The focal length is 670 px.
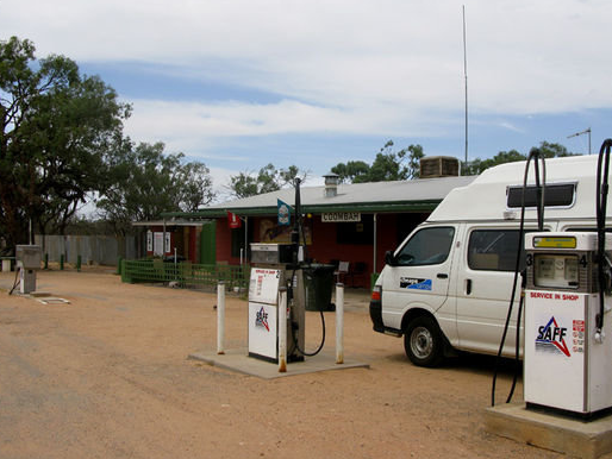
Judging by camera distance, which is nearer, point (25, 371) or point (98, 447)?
point (98, 447)

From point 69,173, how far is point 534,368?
30.9 meters

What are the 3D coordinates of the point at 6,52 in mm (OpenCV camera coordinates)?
(-13823, -8165, 31060)

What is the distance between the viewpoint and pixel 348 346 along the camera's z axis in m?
11.0

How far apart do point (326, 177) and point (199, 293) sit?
644 centimetres

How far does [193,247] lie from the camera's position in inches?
1258

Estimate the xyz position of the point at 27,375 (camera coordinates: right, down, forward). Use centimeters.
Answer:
(-343, 180, 833)

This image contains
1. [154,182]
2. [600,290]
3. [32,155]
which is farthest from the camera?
[154,182]

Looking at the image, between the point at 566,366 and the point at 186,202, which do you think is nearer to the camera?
the point at 566,366

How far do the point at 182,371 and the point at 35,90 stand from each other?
2704 cm

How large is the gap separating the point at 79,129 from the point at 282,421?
1080 inches

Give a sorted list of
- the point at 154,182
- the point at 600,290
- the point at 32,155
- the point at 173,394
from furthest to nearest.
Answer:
the point at 154,182 → the point at 32,155 → the point at 173,394 → the point at 600,290

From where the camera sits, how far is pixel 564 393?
18.0 feet

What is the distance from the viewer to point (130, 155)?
4057cm

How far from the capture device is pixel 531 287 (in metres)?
5.75

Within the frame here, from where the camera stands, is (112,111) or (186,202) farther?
(186,202)

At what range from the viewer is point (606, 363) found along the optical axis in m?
5.52

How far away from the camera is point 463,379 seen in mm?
8266

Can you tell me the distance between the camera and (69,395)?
23.9 ft

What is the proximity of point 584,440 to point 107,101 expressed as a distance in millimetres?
31989

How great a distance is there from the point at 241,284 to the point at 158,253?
9.41 metres

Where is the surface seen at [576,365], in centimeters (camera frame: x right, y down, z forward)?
(221, 111, 542)

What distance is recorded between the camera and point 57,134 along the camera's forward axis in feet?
99.4
